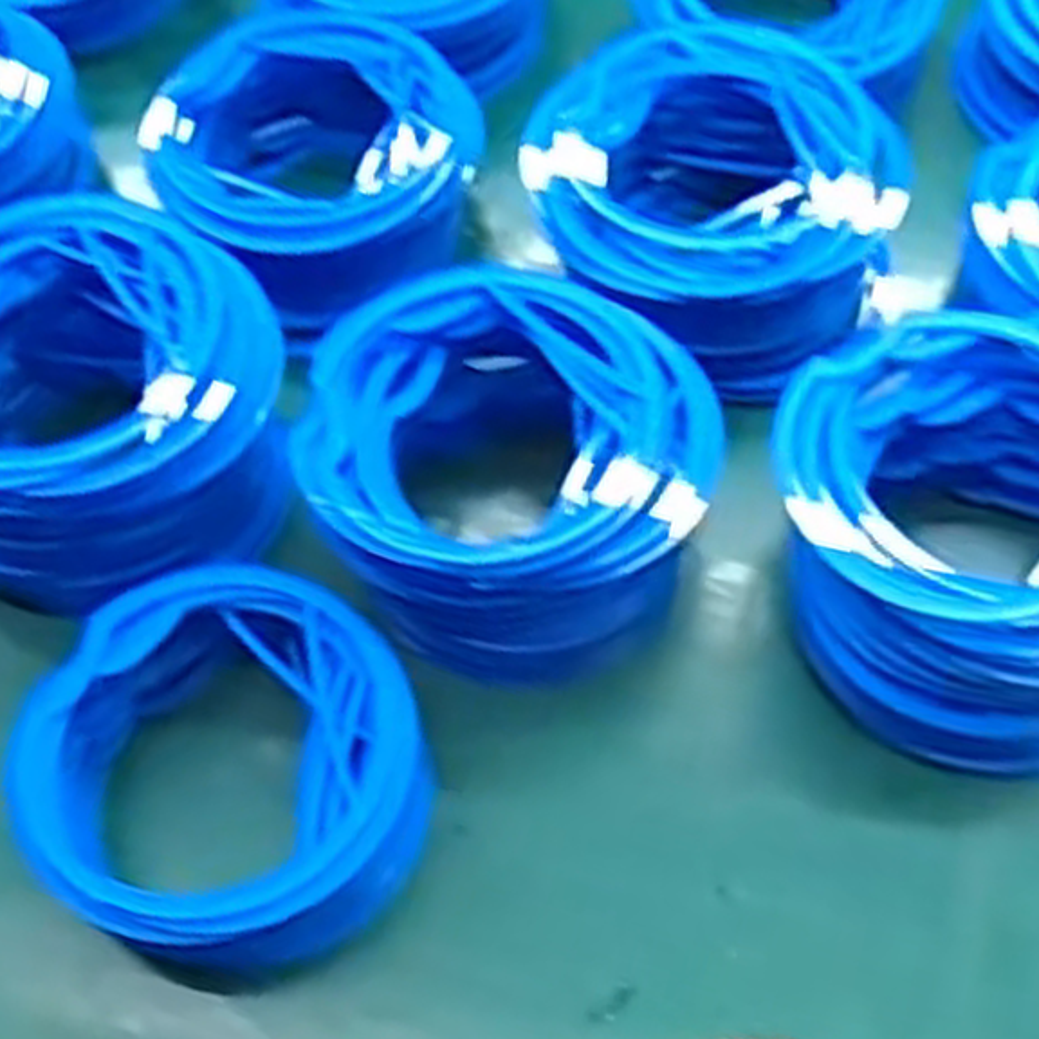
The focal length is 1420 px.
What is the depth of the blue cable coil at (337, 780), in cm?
36.7
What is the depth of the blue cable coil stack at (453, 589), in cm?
39.5
